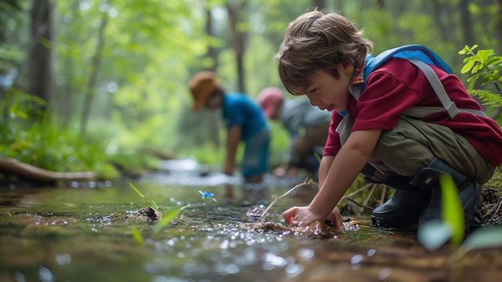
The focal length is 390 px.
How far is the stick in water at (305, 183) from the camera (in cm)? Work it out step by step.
Edges: (255, 223), (313, 181)
Real span ≈ 37.4 cm
Span in the image = √((313 - 255)² + (223 - 181)²) = 72 px
Depth = focal length · real span / span in the image = 390 · 37.4 / 72 = 202.6 cm
